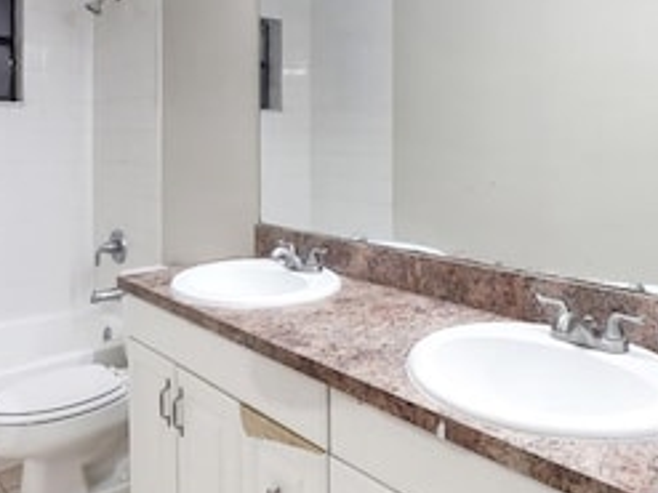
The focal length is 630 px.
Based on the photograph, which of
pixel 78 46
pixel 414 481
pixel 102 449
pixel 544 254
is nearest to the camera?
pixel 414 481

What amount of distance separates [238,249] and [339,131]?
60cm

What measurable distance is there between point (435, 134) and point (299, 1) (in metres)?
0.69

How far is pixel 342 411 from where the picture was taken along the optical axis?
4.00ft

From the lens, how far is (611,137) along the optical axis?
1.31 meters

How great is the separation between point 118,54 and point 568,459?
275 centimetres

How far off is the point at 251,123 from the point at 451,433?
4.71 ft

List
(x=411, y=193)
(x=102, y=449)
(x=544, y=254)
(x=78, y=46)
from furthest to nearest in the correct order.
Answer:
(x=78, y=46)
(x=102, y=449)
(x=411, y=193)
(x=544, y=254)

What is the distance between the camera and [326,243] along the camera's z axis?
1.95 m

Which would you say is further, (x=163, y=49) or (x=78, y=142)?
(x=78, y=142)

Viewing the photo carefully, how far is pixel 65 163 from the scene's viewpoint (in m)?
3.22

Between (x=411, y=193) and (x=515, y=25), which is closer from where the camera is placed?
(x=515, y=25)

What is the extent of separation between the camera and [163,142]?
2656mm

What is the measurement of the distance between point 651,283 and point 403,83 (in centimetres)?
86

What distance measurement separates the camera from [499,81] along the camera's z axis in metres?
1.52

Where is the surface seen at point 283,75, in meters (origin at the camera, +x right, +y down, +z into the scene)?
(-0.14, -0.58, 2.05)

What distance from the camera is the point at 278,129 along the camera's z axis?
2085 millimetres

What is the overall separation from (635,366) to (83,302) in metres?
2.86

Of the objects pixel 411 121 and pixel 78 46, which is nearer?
pixel 411 121

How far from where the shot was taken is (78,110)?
3.22m

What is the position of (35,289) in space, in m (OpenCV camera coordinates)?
(-1.41, 0.17, 3.23)

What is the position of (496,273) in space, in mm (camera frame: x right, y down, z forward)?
(401, 51, 1490)

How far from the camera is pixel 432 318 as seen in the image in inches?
58.1
